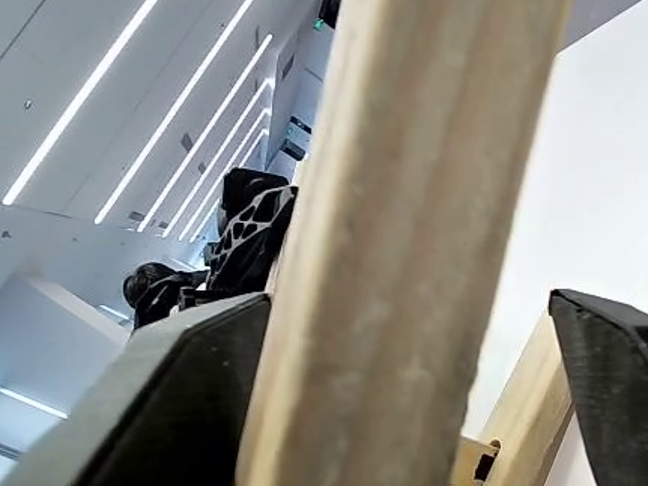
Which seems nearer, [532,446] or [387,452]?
[387,452]

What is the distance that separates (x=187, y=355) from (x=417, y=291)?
0.113ft

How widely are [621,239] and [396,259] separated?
0.27m

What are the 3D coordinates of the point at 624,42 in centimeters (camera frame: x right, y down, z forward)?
(27.2, -18.3, 39.6)

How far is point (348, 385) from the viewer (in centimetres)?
6.1

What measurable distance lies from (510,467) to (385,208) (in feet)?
0.68

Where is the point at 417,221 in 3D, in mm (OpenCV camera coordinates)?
(13, -3, 62)

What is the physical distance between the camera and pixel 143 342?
2.84 inches

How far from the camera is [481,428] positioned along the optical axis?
0.28 metres

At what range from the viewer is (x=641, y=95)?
330mm

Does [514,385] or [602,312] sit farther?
[514,385]

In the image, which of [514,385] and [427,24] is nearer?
[427,24]

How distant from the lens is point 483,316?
0.07 metres

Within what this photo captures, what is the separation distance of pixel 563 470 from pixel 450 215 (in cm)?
21.0

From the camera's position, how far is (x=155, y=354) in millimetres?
68

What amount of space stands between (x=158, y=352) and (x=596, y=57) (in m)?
0.51

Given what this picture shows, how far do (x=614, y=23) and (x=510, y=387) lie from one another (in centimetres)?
39.7

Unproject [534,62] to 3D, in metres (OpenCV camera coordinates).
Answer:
(0.030, -0.026, 0.064)

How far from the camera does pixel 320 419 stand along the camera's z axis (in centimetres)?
6.0

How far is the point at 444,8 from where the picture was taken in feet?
0.19

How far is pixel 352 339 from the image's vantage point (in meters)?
0.06
